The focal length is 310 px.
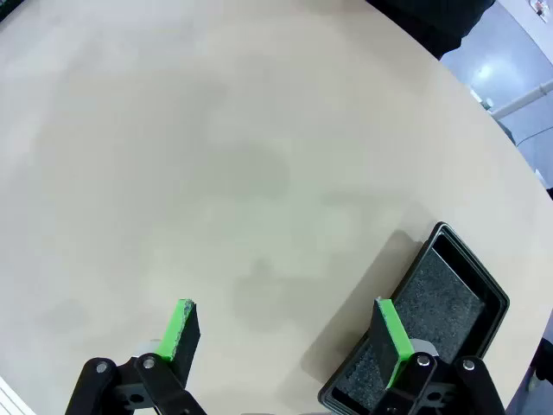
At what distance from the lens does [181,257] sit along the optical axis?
0.24 metres

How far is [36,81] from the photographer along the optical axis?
23.5 cm

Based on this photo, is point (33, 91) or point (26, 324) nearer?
point (26, 324)

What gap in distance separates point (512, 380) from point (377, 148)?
351 mm

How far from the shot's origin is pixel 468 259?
26.3 centimetres

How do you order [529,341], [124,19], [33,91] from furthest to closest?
[529,341], [124,19], [33,91]

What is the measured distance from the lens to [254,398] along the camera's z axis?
233 millimetres

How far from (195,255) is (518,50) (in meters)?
2.15

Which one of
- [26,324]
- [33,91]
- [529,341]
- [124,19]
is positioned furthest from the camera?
[529,341]

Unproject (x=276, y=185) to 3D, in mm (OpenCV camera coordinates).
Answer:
(-1, -23, 262)

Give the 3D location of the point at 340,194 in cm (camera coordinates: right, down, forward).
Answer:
(5.6, -1.6, 27.1)

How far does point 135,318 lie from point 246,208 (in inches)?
5.14

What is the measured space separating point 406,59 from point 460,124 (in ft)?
0.33

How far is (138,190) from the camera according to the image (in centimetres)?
24.2

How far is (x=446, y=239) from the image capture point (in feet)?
0.85

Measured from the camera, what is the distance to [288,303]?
250mm

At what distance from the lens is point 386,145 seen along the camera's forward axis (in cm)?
28.7

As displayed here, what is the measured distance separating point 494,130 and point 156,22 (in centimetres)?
41.8

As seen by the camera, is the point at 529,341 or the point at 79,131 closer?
the point at 79,131

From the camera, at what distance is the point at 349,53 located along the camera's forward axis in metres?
0.30

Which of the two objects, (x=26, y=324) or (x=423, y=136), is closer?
(x=26, y=324)

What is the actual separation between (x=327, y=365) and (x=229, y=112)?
237mm

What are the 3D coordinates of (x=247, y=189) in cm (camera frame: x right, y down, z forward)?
(-2.5, -2.0, 25.8)
